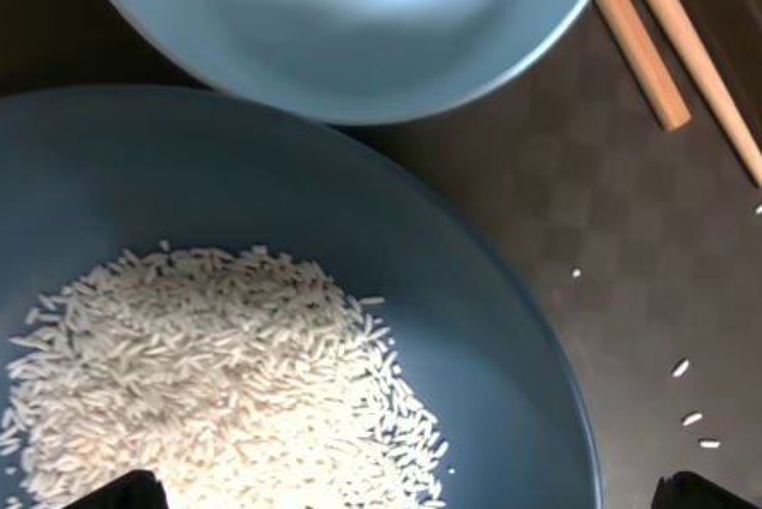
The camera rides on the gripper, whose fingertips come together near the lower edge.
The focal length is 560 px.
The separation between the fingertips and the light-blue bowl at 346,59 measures 0.12 m.
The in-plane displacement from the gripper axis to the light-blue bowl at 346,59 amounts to 0.02 m to the left and 0.07 m up.
